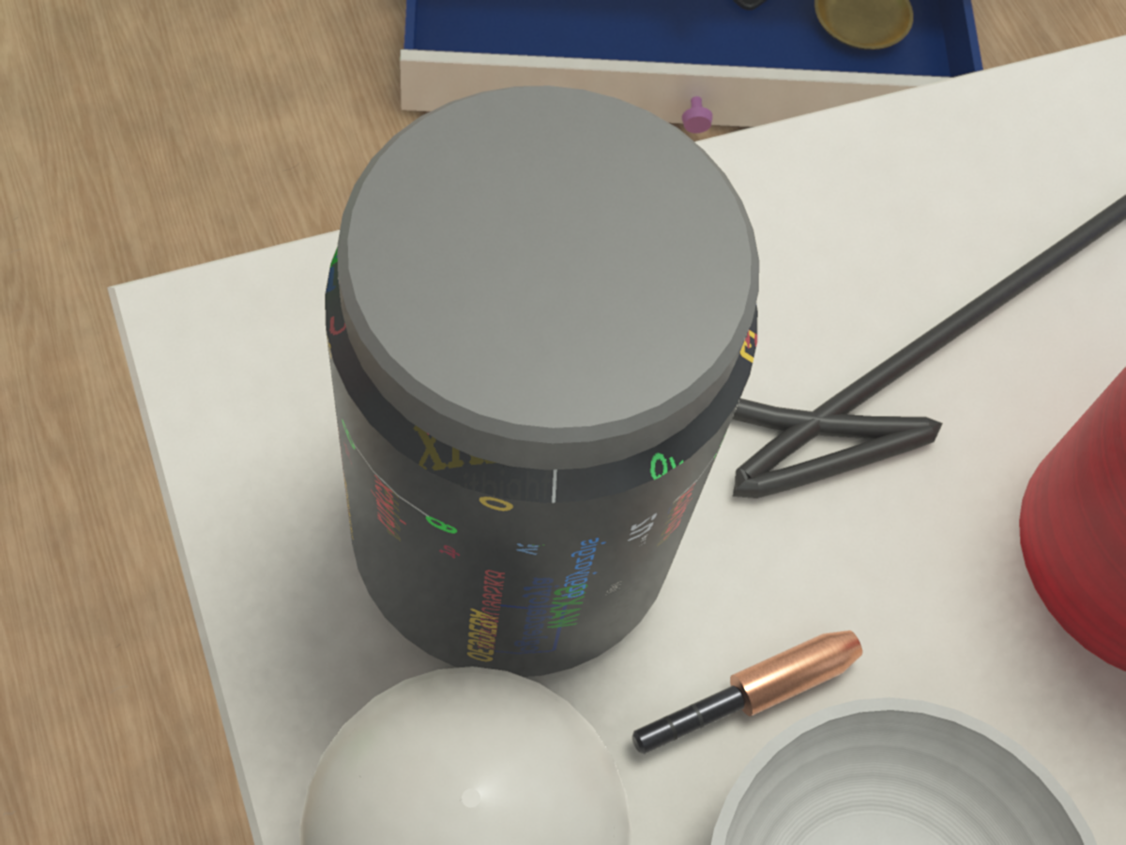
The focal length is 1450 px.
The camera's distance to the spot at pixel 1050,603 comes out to 38.8 cm.
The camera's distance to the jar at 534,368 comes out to 25.6 cm.
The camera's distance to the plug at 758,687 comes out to 36.2 cm.
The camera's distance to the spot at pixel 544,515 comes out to 27.2 cm.
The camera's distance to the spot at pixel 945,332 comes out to 42.0 cm.
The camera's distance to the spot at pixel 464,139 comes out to 27.7 cm.
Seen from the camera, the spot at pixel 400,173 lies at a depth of 27.2 cm.
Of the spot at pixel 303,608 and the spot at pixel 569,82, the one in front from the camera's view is the spot at pixel 303,608.
